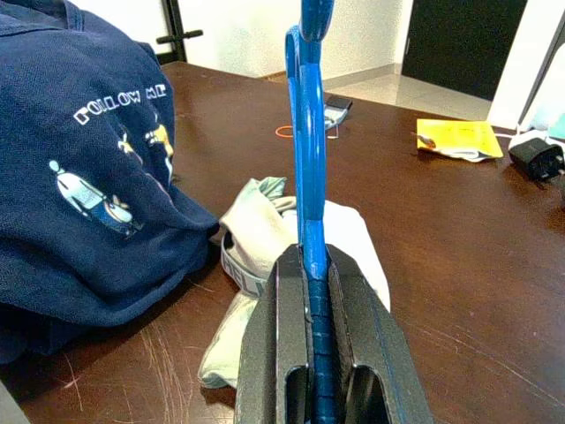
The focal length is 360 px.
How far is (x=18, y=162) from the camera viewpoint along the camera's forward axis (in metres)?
0.243

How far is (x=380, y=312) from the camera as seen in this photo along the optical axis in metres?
0.079

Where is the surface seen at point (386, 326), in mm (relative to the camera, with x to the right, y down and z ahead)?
(22, 25, 75)

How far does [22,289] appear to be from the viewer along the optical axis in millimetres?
228

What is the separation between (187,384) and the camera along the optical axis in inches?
9.88

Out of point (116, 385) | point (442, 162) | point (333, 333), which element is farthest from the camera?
point (442, 162)

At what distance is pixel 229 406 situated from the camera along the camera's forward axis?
0.237 metres

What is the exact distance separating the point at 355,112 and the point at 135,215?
47.3 cm

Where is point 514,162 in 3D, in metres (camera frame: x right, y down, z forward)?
(0.326, -0.063, 0.507)

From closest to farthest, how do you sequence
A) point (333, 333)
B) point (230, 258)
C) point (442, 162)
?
point (333, 333)
point (230, 258)
point (442, 162)

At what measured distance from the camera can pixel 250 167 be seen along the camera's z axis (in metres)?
0.500

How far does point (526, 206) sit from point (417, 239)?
158 millimetres

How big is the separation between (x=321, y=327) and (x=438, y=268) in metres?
0.297

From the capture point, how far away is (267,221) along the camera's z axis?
308 millimetres

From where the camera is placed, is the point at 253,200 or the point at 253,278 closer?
the point at 253,278

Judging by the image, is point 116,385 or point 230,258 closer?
point 116,385

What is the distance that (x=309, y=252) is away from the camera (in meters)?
0.097

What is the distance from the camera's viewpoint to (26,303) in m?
0.231

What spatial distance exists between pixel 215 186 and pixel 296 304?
15.54 inches

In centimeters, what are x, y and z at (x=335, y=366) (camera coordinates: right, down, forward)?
(1.1, 3.4, 7.8)

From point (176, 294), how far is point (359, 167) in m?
0.302

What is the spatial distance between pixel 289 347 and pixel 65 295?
238mm

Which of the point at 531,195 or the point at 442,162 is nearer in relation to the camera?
the point at 531,195
